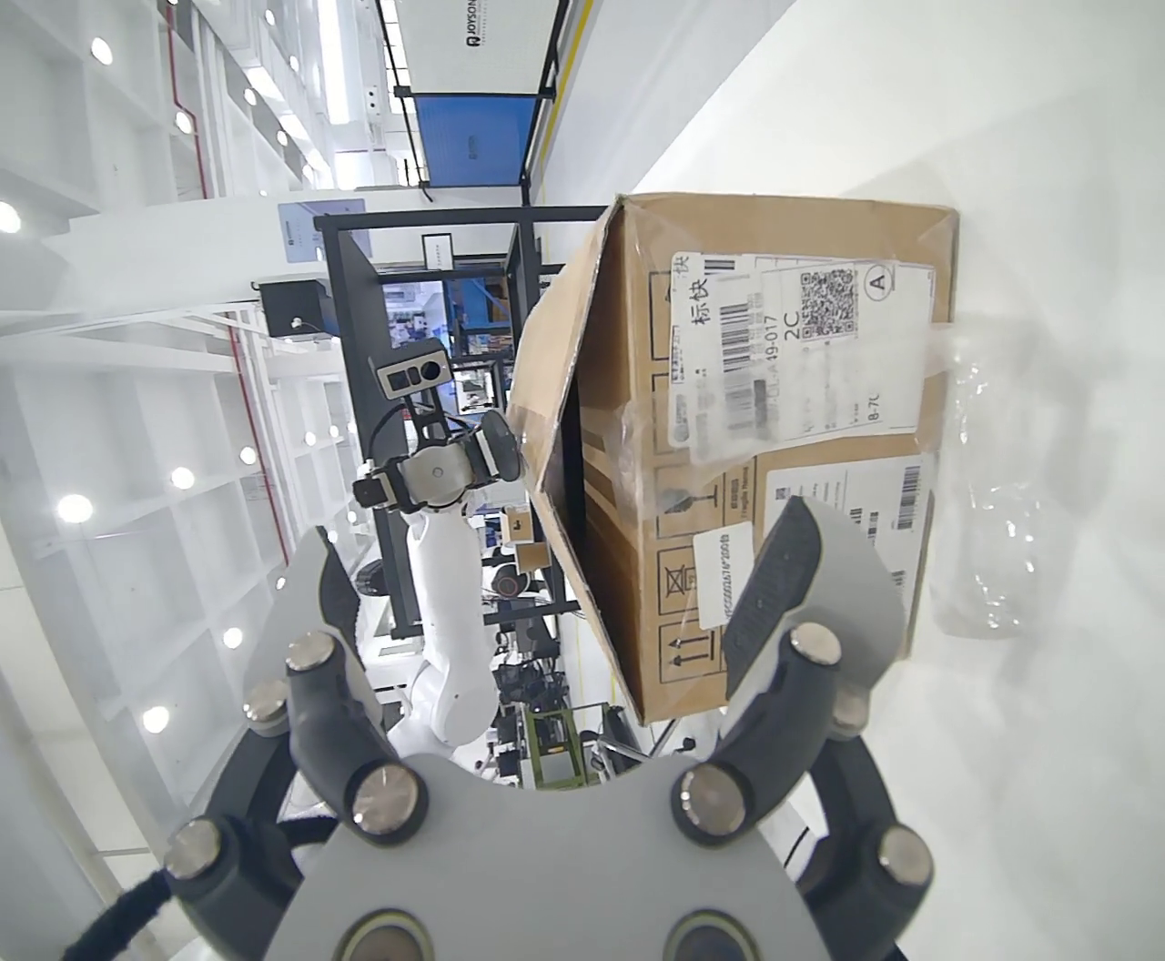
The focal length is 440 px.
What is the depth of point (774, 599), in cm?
8.6
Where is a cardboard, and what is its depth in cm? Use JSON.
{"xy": [601, 325], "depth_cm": 20.3}
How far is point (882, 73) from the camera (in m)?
0.208
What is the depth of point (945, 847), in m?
0.225
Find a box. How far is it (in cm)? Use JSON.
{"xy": [669, 271], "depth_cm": 16.8}
